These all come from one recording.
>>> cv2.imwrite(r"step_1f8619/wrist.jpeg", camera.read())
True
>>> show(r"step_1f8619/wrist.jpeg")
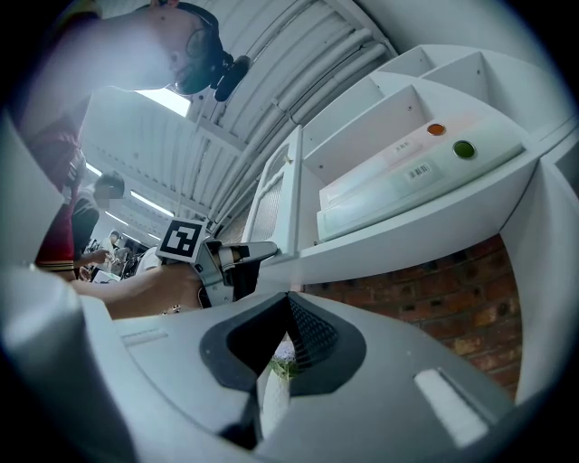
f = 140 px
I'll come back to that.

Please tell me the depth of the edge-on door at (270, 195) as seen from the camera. 49.1 cm
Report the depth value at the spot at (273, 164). 69.3 cm
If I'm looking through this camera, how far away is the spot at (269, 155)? 137.0 cm
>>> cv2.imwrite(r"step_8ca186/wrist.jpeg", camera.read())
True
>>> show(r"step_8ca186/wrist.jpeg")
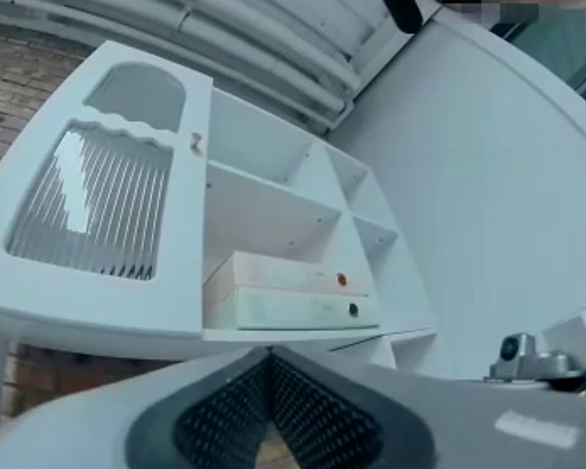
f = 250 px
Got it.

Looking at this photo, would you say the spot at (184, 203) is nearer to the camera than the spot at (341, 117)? yep
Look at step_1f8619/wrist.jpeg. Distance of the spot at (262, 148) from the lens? 142.9 cm
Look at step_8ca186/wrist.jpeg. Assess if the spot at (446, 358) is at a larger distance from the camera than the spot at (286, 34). nope
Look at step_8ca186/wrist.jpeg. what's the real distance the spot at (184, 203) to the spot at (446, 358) 77.1 cm
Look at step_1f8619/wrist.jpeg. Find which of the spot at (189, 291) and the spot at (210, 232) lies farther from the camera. the spot at (210, 232)
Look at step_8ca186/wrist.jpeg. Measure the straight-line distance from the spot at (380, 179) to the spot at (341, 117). 48.4 cm
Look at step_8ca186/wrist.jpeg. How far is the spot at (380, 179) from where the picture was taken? 136.5 cm
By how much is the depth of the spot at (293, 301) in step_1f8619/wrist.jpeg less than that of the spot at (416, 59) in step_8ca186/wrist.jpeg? 119.6 cm
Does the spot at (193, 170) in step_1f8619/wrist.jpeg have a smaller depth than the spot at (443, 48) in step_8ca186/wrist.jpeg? nope
